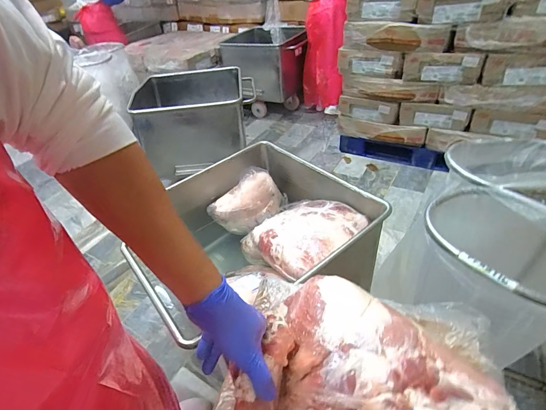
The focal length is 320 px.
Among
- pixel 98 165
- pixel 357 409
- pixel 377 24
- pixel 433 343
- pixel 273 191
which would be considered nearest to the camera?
pixel 98 165

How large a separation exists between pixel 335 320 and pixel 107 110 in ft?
1.26

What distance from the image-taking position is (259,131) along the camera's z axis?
2880mm

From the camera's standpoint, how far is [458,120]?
6.178 ft

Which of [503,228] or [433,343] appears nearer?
[433,343]

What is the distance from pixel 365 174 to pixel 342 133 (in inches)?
14.94

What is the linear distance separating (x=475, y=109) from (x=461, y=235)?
104.0cm

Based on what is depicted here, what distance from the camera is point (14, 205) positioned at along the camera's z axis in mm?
205

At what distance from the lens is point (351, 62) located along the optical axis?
2.05 m

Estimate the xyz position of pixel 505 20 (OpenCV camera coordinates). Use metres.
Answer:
(1.016, -0.815, 1.513)

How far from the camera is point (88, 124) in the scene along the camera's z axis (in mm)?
301

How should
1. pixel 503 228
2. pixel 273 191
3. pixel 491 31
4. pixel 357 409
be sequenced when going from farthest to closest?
1. pixel 491 31
2. pixel 273 191
3. pixel 503 228
4. pixel 357 409

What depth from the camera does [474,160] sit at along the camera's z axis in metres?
1.06

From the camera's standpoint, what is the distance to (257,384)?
0.36 meters

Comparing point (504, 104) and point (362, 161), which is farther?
point (362, 161)

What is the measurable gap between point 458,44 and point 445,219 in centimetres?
107.9

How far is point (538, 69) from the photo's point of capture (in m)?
1.54

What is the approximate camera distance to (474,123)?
184.5 centimetres

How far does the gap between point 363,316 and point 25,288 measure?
1.282 ft

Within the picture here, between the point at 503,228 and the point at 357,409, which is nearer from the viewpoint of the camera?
the point at 357,409

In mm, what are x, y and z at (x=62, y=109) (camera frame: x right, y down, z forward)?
(-198, -90, 286)

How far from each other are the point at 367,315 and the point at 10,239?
0.41 m

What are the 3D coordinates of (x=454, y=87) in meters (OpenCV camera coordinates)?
(0.954, -0.620, 1.794)
